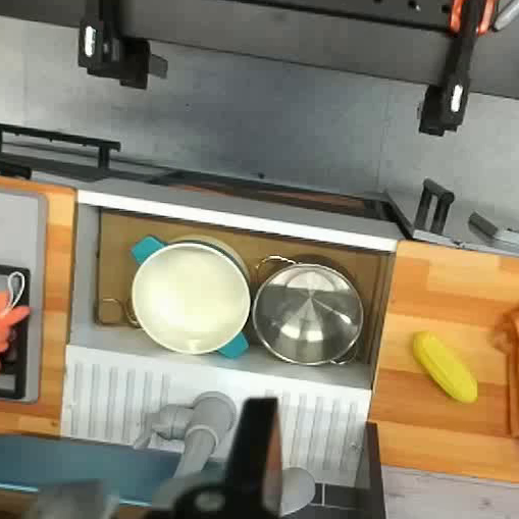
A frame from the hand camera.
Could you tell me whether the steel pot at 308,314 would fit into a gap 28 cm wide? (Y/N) Y
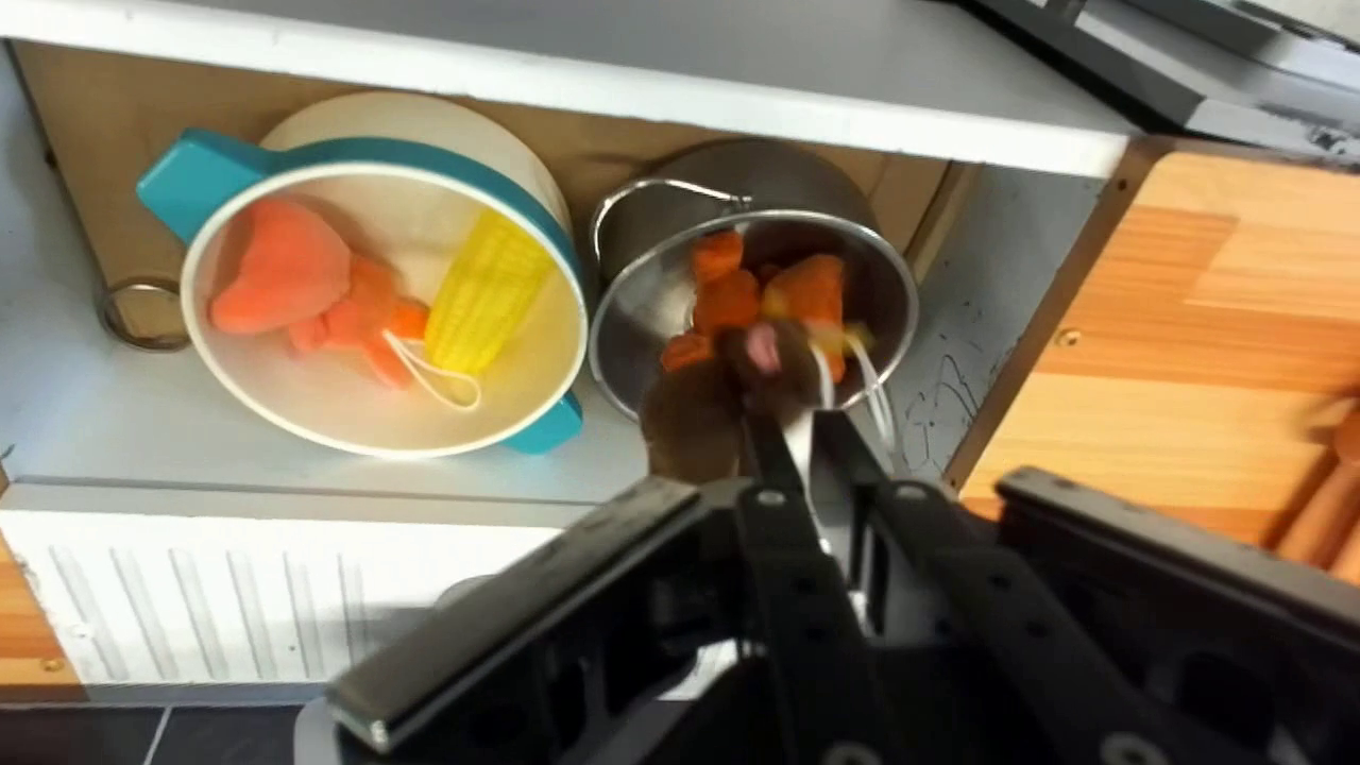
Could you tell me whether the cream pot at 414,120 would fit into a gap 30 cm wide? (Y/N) Y
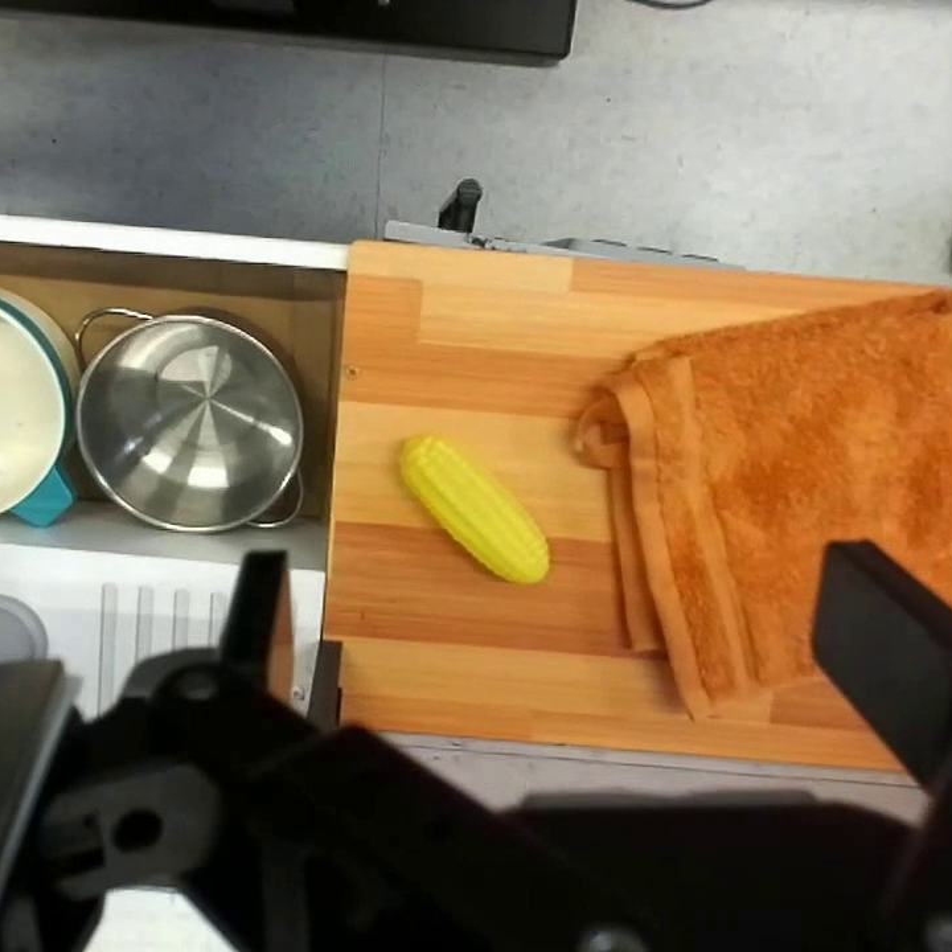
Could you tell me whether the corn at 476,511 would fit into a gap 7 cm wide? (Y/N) Y
